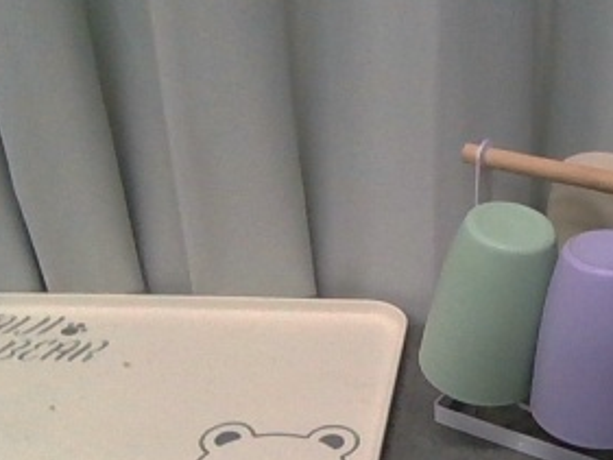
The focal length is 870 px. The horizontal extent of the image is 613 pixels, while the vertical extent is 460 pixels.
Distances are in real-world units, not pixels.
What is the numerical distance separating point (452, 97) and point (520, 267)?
19.3 centimetres

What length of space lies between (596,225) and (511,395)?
130mm

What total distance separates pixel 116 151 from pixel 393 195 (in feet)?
0.72

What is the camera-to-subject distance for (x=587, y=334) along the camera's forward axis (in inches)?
17.16

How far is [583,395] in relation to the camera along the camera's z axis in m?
0.45

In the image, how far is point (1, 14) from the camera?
0.65 metres

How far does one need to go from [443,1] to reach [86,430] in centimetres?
37.8

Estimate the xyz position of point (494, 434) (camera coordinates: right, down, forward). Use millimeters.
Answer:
(122, 134, 552)

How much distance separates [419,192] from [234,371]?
19.4 cm

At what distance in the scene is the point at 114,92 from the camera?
0.70 m

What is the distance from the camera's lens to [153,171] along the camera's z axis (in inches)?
28.38

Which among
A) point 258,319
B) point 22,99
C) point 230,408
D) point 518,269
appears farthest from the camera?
point 258,319

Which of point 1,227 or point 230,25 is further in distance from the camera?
point 1,227

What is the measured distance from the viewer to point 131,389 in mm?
653

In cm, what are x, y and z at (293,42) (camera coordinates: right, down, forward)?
(-0.7, -13.4, 66.1)

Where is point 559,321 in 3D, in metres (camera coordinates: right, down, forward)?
(0.134, 0.048, 0.449)

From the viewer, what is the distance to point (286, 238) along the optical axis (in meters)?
0.72

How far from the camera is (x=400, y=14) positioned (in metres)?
0.61

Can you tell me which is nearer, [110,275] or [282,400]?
[282,400]

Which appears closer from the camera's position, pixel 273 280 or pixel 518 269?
pixel 518 269

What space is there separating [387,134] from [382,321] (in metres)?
0.16

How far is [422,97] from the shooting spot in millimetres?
632

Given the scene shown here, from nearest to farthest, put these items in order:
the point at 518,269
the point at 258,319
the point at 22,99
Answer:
the point at 518,269, the point at 22,99, the point at 258,319
